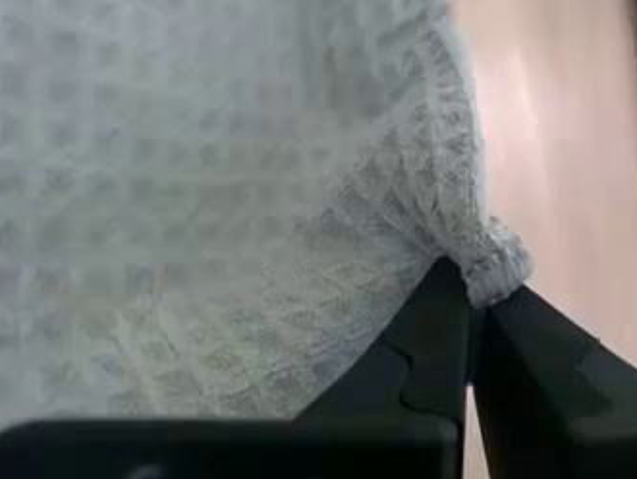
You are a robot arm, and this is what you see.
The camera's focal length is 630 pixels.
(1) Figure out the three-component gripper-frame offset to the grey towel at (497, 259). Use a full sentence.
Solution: Relative to the jaws and in their own frame, the grey towel at (497, 259) is 0.1in to the right, 0.4in up and 0.3in back.
